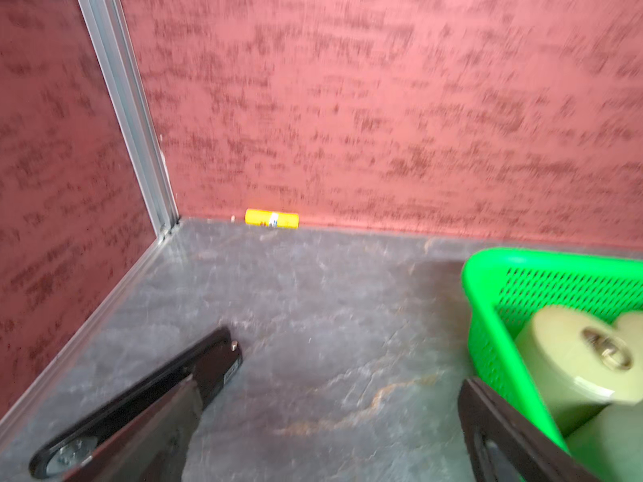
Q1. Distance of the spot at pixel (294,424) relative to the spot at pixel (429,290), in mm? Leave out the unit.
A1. 244

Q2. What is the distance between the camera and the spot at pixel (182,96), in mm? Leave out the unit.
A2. 417

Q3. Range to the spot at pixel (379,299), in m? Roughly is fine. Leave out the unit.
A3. 0.37

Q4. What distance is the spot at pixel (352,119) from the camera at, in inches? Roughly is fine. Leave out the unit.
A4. 17

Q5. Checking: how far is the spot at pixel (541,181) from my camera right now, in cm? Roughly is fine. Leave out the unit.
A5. 46

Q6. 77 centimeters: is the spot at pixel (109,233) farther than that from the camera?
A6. No.

